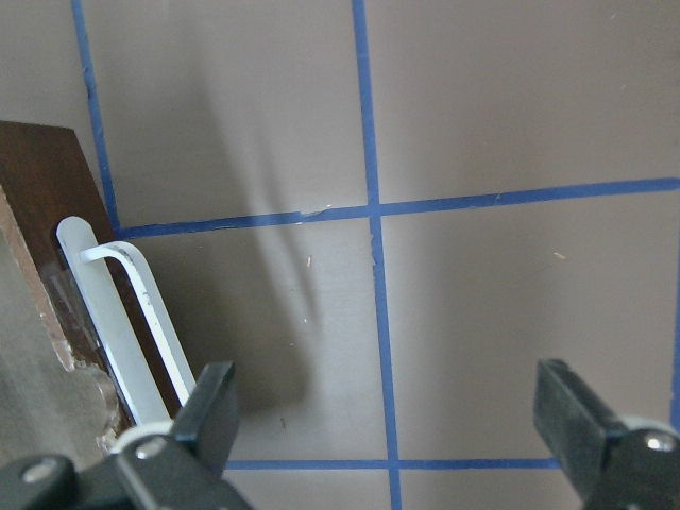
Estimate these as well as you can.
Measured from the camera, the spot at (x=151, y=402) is 0.301 metres away.
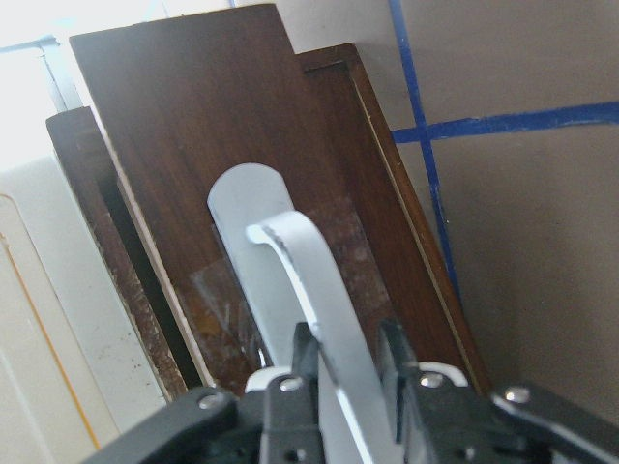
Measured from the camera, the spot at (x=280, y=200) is 0.160 metres away.
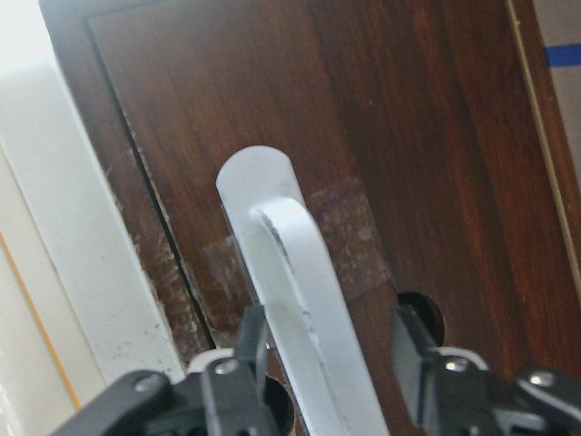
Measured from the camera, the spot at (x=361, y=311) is 0.180 metres away.
